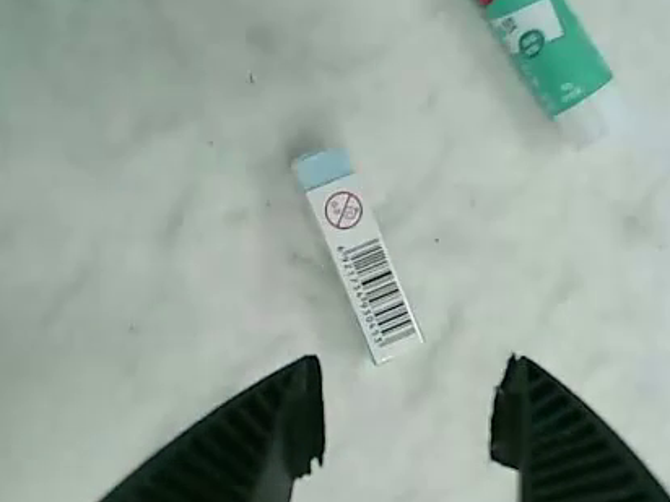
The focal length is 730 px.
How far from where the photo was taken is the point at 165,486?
0.320 feet

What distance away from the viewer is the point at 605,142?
218mm

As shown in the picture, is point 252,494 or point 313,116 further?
point 313,116

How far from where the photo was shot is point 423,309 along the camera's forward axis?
0.214 m

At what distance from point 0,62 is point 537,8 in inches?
5.59

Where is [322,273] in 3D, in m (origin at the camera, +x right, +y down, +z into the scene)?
(-0.004, 0.007, 0.211)

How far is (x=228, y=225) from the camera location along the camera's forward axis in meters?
0.207

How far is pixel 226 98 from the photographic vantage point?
206mm

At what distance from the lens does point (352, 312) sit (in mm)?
212

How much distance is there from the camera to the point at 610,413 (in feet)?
0.727

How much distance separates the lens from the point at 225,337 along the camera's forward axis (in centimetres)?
20.8

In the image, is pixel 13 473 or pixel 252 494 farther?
pixel 13 473

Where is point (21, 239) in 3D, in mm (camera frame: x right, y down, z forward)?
(-84, -3, 201)

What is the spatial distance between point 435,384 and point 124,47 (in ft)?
0.421

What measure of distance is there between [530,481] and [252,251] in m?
0.126

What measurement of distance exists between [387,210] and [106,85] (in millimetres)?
84

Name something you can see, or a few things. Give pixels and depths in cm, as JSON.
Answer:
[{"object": "eraser", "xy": [360, 259], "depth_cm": 19.8}, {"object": "table", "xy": [73, 213], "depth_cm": 20.2}]
